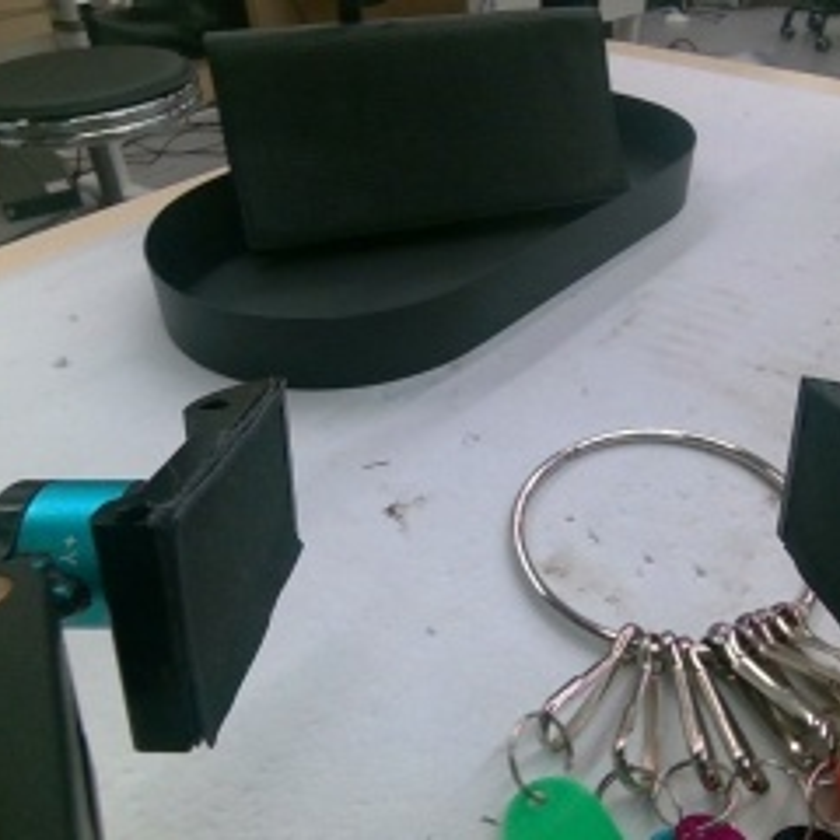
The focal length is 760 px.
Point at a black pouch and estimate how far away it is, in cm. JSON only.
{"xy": [418, 124], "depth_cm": 34.9}
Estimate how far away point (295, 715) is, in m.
0.173
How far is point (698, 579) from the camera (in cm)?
20.3
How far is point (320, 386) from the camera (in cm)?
26.9
